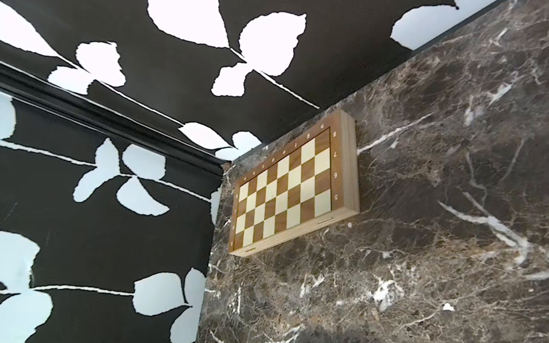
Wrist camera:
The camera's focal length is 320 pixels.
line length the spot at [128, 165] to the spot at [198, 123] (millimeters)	154
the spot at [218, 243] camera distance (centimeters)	60.1
